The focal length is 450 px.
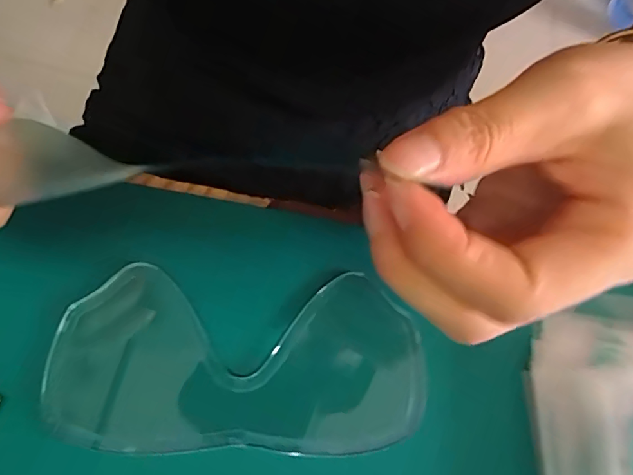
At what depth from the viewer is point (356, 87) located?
0.330 meters

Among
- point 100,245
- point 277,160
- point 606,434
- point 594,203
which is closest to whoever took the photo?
point 594,203

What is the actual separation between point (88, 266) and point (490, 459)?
0.176 m

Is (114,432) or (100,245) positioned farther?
(100,245)

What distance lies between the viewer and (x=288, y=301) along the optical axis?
0.615 ft

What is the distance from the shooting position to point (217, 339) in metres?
0.181

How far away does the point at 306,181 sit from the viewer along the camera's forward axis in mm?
343

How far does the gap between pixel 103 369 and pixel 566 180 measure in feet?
0.559

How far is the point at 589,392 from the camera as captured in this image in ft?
0.540

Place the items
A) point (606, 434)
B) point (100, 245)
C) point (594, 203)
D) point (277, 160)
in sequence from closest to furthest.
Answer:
point (594, 203), point (606, 434), point (100, 245), point (277, 160)

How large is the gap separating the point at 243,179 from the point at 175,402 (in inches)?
8.03

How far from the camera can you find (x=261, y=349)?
179 mm

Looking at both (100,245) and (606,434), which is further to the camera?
(100,245)

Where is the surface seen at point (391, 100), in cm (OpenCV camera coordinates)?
(5.5, -10.0, 32.3)

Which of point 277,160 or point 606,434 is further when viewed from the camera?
point 277,160

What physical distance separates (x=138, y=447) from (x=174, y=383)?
23 millimetres

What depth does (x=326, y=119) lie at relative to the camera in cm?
33.9

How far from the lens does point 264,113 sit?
341 millimetres

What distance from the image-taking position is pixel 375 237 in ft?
0.410

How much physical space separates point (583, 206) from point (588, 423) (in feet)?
0.307

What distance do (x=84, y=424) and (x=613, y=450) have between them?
18.6cm

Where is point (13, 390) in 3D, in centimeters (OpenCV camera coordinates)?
(-10.9, 5.5, 16.8)

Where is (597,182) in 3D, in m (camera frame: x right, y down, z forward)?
(0.073, -0.014, 0.115)
